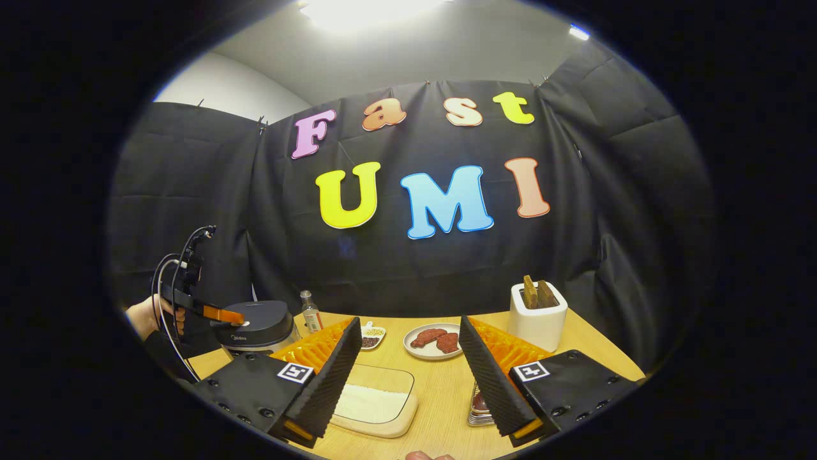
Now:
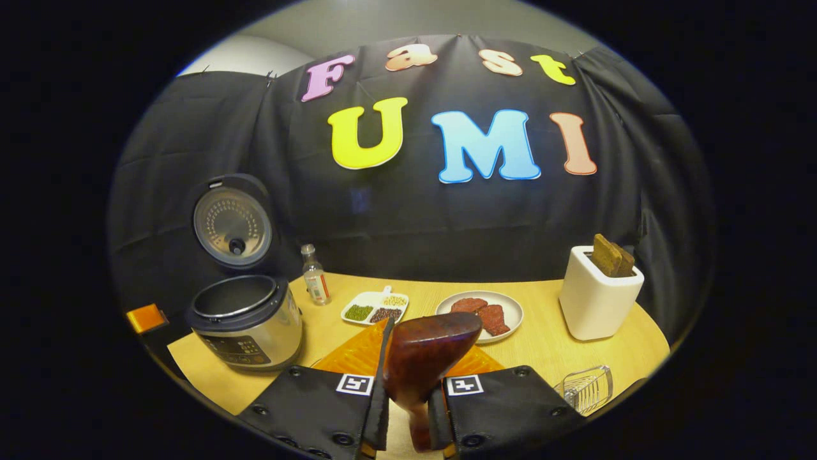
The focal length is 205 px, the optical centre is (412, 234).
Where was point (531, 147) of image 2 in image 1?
[485, 199]
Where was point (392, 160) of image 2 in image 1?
[369, 221]
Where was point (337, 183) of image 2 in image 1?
[327, 237]
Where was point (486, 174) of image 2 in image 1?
[446, 229]
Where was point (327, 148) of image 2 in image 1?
[316, 208]
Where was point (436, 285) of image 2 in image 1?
[409, 320]
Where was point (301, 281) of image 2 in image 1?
[300, 317]
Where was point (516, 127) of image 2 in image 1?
[471, 183]
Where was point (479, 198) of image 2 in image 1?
[442, 249]
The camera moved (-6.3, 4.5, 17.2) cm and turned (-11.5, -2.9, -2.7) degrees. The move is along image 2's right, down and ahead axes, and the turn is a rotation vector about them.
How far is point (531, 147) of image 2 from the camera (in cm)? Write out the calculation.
In image 1: (485, 199)
Lens distortion: too large to triangulate
Estimated depth ≈ 59.3 cm
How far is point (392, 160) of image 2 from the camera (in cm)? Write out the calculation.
In image 1: (369, 221)
Lens distortion: too large to triangulate
Estimated depth ≈ 67.6 cm
